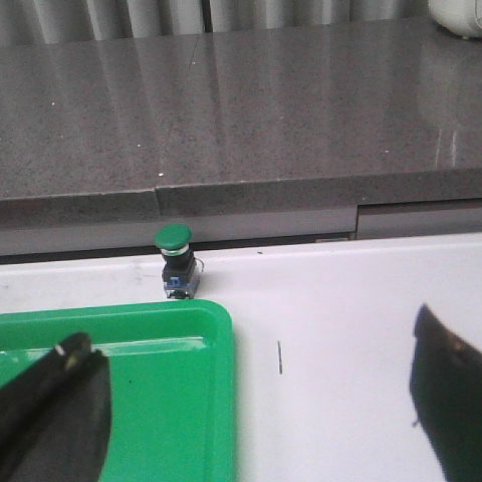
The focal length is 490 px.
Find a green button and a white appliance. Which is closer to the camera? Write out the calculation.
Green button: pixel (174, 236), depth ≈ 49.4 cm
White appliance: pixel (466, 19), depth ≈ 83.2 cm
Compare the depths: 49.4 < 83.2
Answer: green button
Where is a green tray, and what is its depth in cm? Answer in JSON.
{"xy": [170, 350], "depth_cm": 46.6}
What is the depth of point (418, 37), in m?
0.902
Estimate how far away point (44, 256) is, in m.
0.604
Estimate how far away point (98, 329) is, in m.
0.473
